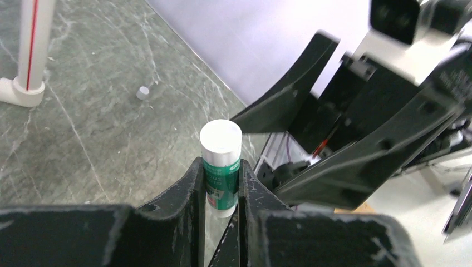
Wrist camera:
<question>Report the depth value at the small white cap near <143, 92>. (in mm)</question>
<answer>That's 486mm.</answer>
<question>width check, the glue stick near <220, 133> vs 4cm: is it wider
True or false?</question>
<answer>False.</answer>
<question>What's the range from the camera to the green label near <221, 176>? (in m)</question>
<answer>Its depth is about 0.117m.</answer>
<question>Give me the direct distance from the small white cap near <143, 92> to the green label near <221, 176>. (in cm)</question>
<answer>The distance is about 42.5cm.</answer>
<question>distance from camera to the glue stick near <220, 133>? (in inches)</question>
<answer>Close to 4.2in.</answer>
